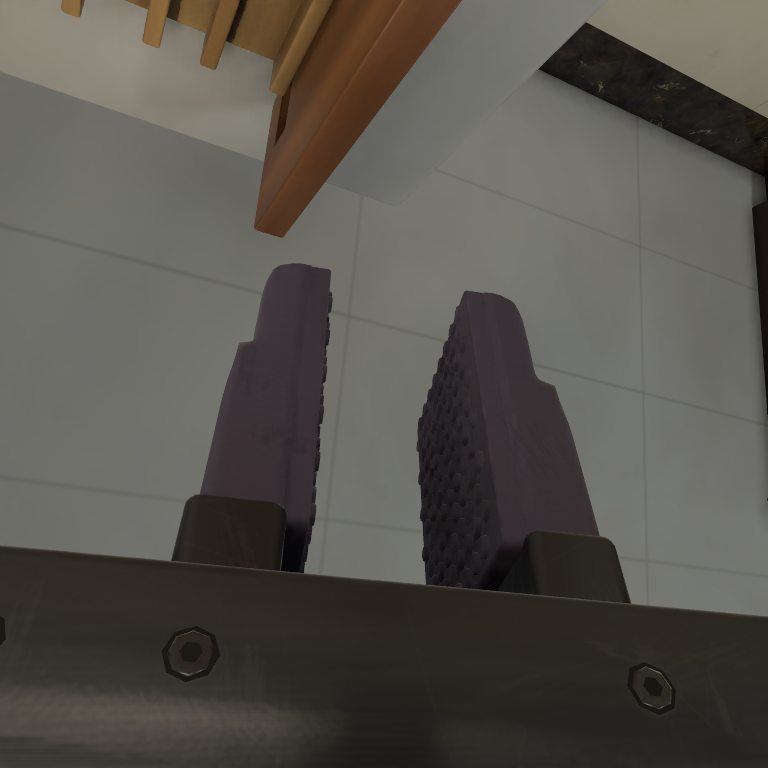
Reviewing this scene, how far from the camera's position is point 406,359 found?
1.056m

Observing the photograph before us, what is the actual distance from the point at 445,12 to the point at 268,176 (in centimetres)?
11.8

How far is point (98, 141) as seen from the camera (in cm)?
91.9

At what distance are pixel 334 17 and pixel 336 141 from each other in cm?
4.1

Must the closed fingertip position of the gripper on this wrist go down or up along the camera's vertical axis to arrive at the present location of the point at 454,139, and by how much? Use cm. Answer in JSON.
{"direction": "up", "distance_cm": 10.5}

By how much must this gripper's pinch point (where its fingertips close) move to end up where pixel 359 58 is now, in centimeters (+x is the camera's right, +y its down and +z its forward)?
(-0.5, -8.0, 4.6)

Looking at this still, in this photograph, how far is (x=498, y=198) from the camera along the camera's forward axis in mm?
1214

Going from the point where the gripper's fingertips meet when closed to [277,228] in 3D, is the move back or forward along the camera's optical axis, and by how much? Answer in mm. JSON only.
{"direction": "forward", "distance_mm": 130}

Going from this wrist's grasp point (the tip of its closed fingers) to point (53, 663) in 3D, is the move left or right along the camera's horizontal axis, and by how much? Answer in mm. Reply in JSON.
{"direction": "left", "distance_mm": 27}

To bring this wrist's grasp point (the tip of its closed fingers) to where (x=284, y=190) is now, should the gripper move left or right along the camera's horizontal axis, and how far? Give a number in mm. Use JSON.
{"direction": "left", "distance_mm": 33}

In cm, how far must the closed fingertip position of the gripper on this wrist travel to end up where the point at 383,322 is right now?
92.6

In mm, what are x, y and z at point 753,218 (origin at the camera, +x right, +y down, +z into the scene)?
(836, -374, 1537)

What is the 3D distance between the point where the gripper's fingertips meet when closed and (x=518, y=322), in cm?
2.9

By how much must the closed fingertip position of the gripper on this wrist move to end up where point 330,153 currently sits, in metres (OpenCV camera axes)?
(-0.016, -0.067, 0.081)

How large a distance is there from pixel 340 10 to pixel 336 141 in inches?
1.58

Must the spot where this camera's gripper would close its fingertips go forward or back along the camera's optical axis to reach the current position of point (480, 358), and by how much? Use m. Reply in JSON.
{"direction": "back", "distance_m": 0.025}

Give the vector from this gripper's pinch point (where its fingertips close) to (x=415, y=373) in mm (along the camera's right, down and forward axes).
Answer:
(50, -11, 926)

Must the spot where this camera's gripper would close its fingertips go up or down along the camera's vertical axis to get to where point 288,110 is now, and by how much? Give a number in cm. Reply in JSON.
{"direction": "up", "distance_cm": 9.5}

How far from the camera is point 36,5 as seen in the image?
25.4 cm

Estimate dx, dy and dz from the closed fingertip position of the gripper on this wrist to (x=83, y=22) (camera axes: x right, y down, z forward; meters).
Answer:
(-0.114, -0.133, 0.129)
